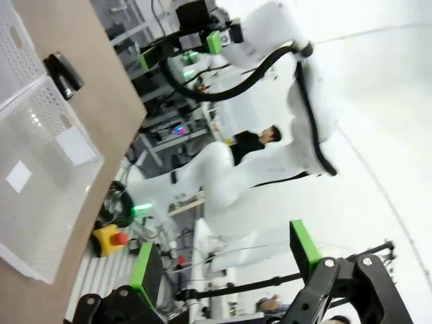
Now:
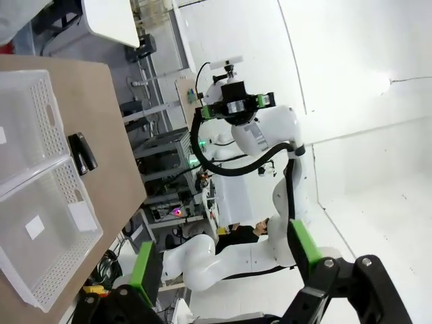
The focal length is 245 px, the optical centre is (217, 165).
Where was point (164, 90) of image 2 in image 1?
[143, 8]
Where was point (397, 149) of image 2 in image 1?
[396, 54]
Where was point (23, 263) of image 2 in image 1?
[13, 226]
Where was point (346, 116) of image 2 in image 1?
[342, 18]
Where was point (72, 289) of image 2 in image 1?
[79, 241]
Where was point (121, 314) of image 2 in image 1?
on the gripper
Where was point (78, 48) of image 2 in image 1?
out of view
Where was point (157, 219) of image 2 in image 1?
[159, 140]
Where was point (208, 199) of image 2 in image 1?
[209, 111]
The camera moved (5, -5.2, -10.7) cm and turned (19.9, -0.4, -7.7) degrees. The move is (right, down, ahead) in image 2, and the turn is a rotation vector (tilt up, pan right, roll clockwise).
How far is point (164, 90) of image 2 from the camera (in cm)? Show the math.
Same point in image 1: (143, 8)
Lens distortion: too large to triangulate
Estimated depth ≈ 392.6 cm
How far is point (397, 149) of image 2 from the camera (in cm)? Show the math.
Same point in image 1: (396, 54)
Lens distortion: too large to triangulate
Estimated depth ≈ 398.3 cm
